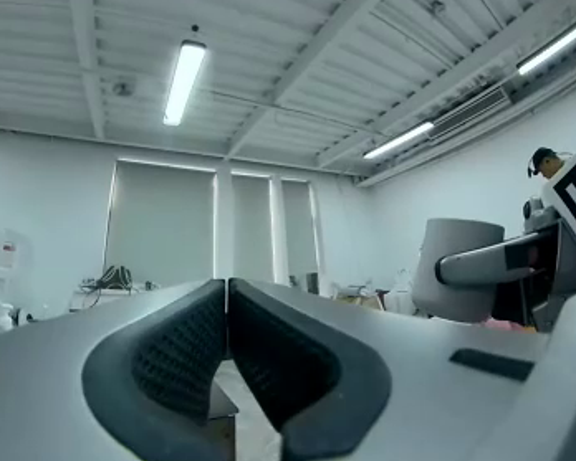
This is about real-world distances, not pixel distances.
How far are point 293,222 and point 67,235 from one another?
4.086 meters

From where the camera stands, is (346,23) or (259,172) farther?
(259,172)

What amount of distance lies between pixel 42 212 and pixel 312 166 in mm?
4985

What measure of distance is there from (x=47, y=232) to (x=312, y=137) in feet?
15.260

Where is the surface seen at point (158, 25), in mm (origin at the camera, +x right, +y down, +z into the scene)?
(-1106, -1802, 1520)

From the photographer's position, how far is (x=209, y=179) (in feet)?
14.283

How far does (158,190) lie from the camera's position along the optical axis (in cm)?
379.3

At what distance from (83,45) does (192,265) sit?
349.5cm

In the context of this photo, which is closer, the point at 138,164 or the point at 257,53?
the point at 257,53

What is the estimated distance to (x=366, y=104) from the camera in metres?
3.436

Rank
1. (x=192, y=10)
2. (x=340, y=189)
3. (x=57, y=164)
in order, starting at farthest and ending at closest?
(x=340, y=189), (x=57, y=164), (x=192, y=10)

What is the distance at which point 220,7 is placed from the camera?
1.501 m

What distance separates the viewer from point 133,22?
1407 mm

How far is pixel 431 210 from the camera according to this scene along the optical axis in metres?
5.323

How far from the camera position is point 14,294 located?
2307 millimetres

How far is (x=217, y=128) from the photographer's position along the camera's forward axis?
3592mm

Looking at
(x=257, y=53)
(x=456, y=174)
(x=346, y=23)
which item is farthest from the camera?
(x=456, y=174)

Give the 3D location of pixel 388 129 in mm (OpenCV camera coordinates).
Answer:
(1696, -1555, 3866)

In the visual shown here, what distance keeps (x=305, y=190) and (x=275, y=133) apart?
71.50 inches

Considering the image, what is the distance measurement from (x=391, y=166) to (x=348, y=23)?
4.308 meters

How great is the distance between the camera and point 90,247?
3066 millimetres

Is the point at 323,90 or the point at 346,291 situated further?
the point at 346,291

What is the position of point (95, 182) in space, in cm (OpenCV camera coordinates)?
(-299.7, -61.0, 314.8)
